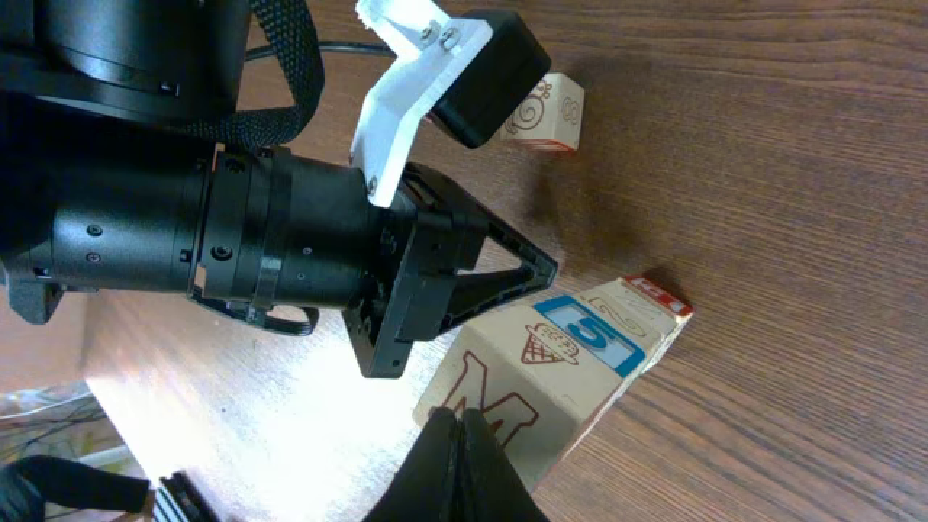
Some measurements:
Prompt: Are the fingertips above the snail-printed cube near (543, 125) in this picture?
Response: no

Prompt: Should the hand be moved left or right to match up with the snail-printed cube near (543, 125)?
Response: right

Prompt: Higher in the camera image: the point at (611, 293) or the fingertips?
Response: the point at (611, 293)

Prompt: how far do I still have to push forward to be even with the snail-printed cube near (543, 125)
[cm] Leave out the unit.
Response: 15.5

